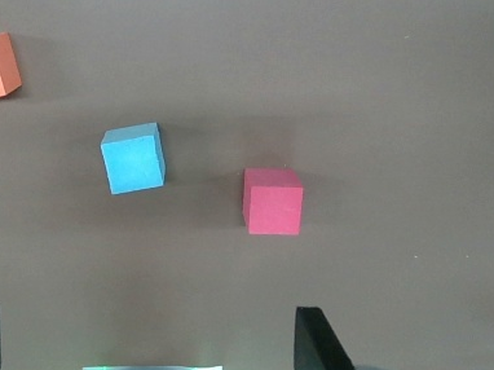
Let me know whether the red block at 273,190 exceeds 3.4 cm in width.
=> yes
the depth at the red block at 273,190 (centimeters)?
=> around 55.8 cm
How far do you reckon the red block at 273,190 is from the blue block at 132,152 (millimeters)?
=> around 162 mm
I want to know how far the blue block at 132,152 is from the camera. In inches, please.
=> around 21.4 in
